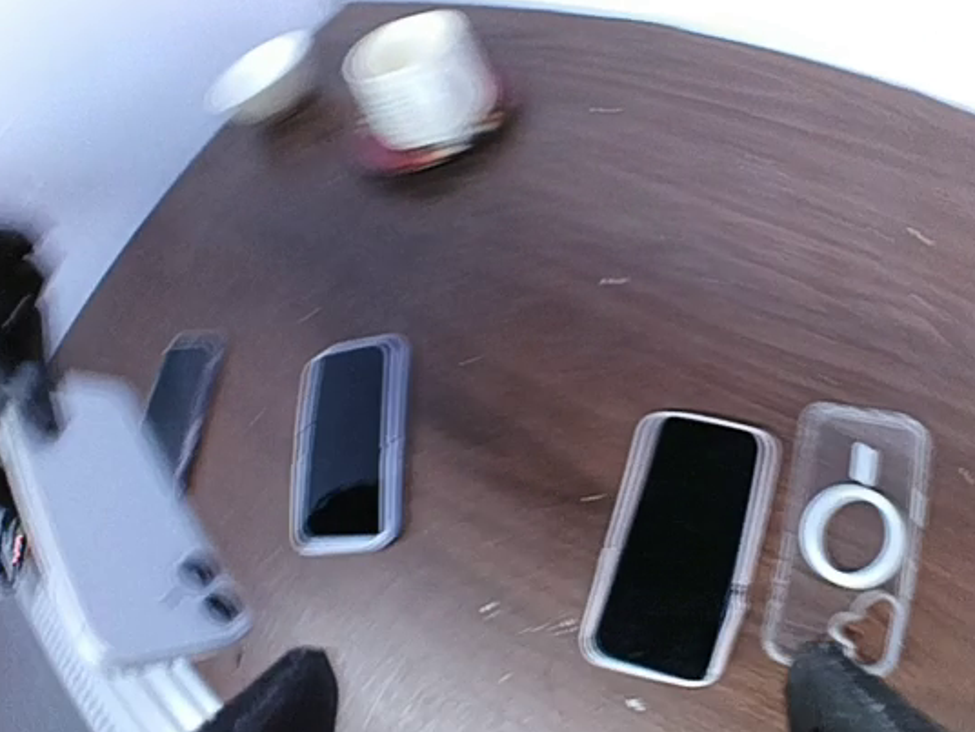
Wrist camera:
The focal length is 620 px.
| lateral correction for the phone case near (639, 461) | Right. |
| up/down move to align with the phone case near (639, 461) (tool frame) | Down by 11.2 centimeters. |
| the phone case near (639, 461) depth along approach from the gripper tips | 24.1 centimeters. |
